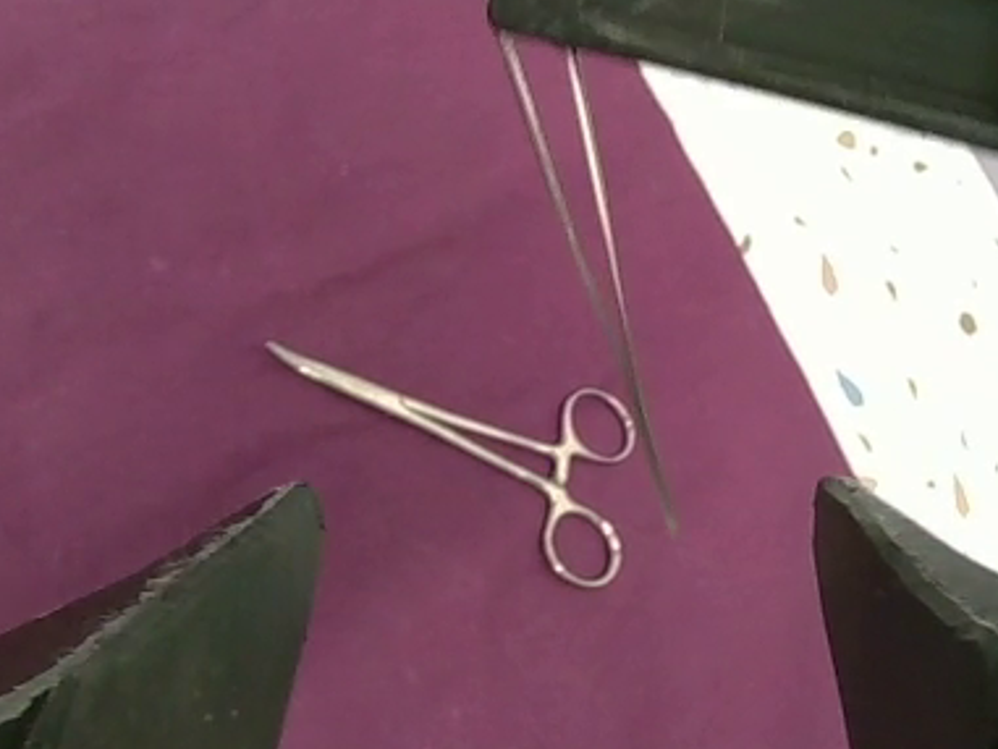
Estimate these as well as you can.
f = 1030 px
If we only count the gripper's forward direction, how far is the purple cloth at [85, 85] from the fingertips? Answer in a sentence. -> The axial distance from the jaws to the purple cloth at [85, 85] is 13.7 centimetres.
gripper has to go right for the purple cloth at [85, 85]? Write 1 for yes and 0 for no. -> 0
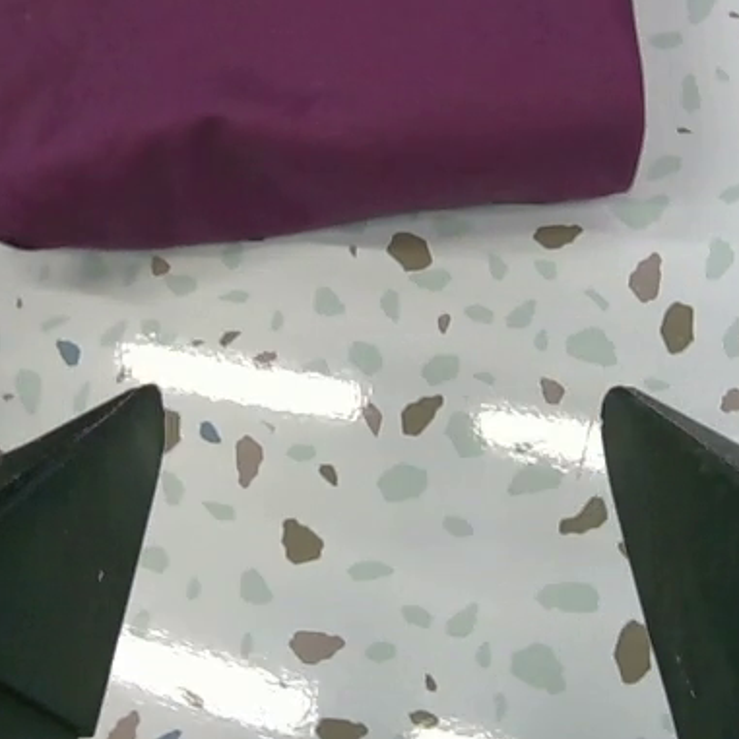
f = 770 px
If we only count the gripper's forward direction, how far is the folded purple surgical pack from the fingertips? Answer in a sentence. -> The axial distance from the jaws to the folded purple surgical pack is 18.9 centimetres.
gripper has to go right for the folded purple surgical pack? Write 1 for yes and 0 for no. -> 0
